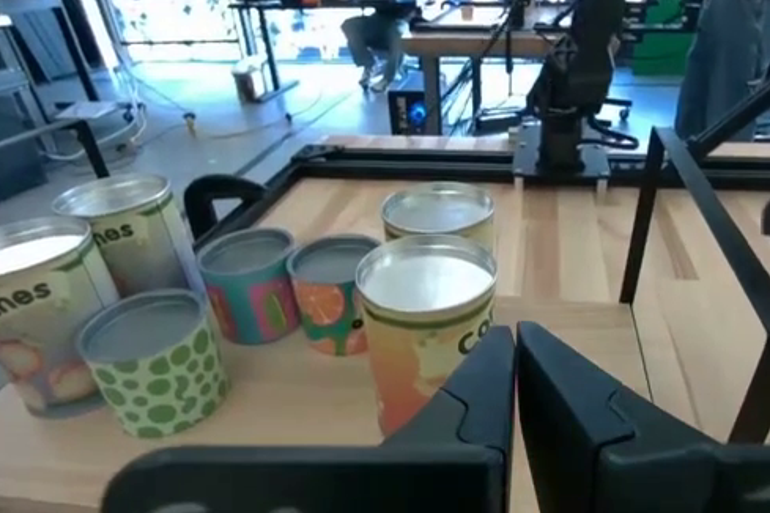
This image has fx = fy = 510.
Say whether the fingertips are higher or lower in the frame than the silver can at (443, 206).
Lower.
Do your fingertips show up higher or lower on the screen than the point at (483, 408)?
Higher.
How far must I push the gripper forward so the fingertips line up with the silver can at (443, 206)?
20.3 centimetres.
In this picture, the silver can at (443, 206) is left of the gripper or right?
Left.
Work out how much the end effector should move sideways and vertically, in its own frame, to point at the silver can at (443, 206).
Left by 2.3 centimetres and down by 2.1 centimetres.
